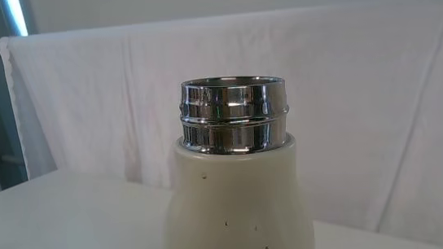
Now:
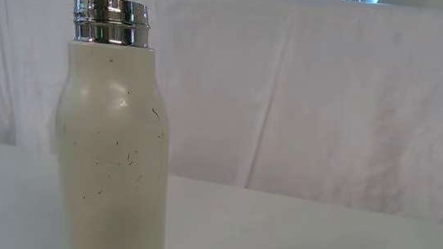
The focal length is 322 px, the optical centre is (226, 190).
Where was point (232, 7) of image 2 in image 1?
[361, 23]
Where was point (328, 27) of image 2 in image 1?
out of view
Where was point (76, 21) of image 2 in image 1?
moved
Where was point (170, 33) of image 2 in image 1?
[287, 61]
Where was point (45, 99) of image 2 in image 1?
[165, 137]
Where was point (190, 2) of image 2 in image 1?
[309, 24]
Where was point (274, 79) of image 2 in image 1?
[418, 101]
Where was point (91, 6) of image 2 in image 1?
moved
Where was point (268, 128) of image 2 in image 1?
[409, 160]
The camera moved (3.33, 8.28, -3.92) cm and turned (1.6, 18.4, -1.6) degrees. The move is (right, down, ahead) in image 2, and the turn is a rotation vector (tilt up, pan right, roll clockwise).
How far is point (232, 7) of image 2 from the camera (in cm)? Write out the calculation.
Match in image 1: (361, 23)
Lens distortion: small
With the camera's turn undone = (361, 23) rotated by (-1.6, -18.4, 1.6) degrees = (253, 49)
Disparity in y = 49 - 7 = 42 px
Pixels from centre = 49 - 190 = -141 px
Depth = (focal length * move down - pixels from centre * move ahead) / disparity = (322 * 8.28 - (-141) * (-3.92)) / 42 = (2666.16 - 552.72) / 42 = 2113.44 / 42 = 50.3 cm
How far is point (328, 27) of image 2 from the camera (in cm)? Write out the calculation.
Match in image 1: out of view, so can't triangulate
Estimated depth ~ 49.0 cm
